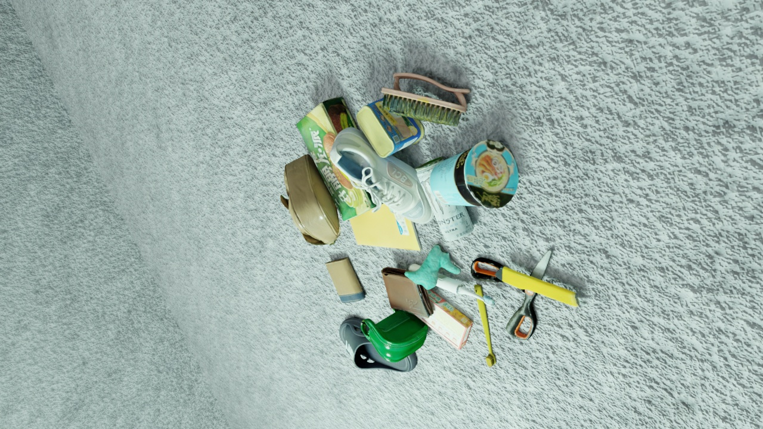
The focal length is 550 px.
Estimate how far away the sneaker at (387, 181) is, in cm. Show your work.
Opposite edges: (333, 143), (432, 213)
Physical size across the line of sight ≈ 22.5 cm
Apparent size = √((432 − 333)² + (213 − 143)²) = 121 px
Distance from the camera = focal length × physical size ÷ apparent size = 550 × 22.5 ÷ 121 = 102.3 cm
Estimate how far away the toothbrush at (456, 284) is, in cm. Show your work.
Opposite edges: (408, 268), (494, 301)
Physical size across the line of sight ≈ 18.2 cm
Apparent size = √((494 − 408)² + (301 − 268)²) = 92 px
Distance from the camera = focal length × physical size ÷ apparent size = 550 × 18.2 ÷ 92 = 108.8 cm
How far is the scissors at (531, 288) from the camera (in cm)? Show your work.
Opposite edges: (478, 257), (529, 337)
Physical size across the line of sight ≈ 17.1 cm
Apparent size = √((529 − 478)² + (337 − 257)²) = 95 px
Distance from the camera = focal length × physical size ÷ apparent size = 550 × 17.1 ÷ 95 = 99.0 cm
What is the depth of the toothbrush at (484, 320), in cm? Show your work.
Opposite edges: (478, 284), (491, 366)
Physical size across the line of sight ≈ 16.7 cm
Apparent size = √((491 − 478)² + (366 − 284)²) = 83 px
Distance from the camera = focal length × physical size ÷ apparent size = 550 × 16.7 ÷ 83 = 110.7 cm
